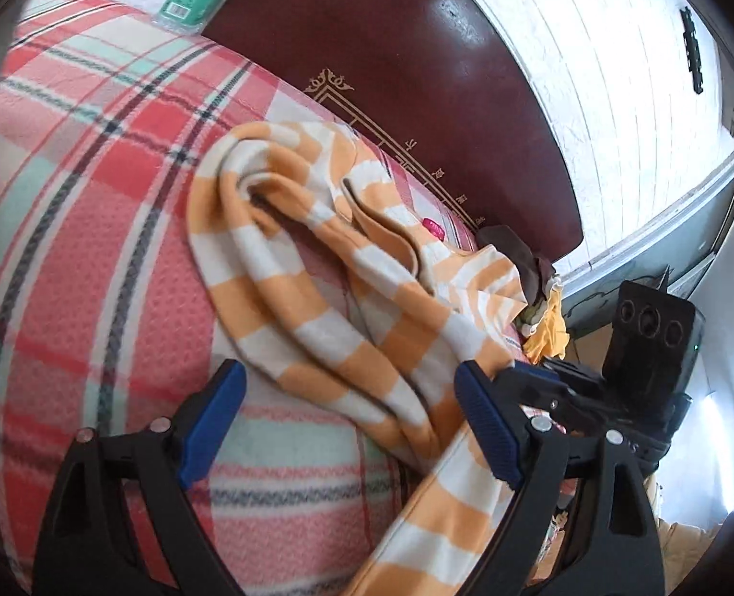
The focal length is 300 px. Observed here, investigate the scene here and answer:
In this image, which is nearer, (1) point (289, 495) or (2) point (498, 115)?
(1) point (289, 495)

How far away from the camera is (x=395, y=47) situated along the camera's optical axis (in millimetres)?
251

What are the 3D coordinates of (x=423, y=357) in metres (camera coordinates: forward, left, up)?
(0.143, -0.028, -0.029)

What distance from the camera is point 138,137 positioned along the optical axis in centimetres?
10.4

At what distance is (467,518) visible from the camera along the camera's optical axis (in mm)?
102

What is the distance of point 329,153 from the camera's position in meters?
0.19

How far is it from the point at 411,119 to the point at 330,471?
0.39 metres

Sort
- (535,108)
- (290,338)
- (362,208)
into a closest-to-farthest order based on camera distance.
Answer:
(290,338), (362,208), (535,108)

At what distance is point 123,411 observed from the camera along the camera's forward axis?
0.07 m

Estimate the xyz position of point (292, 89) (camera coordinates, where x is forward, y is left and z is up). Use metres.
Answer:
(0.252, 0.077, 0.224)

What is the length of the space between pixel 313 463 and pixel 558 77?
1.819 feet

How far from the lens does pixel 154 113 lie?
0.12 meters

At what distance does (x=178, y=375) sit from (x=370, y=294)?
101 mm

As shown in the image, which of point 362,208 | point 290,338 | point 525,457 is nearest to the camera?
point 525,457

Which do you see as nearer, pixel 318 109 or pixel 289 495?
pixel 289 495

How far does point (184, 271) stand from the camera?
108mm

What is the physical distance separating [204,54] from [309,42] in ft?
0.41

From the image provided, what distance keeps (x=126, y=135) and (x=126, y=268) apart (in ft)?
0.27

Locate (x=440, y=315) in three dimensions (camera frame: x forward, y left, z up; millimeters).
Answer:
(133, -34, -8)

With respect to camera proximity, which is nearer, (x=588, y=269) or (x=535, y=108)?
(x=535, y=108)

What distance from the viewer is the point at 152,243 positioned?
100 mm

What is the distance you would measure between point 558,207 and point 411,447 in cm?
58.9

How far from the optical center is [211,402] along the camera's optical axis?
0.08m
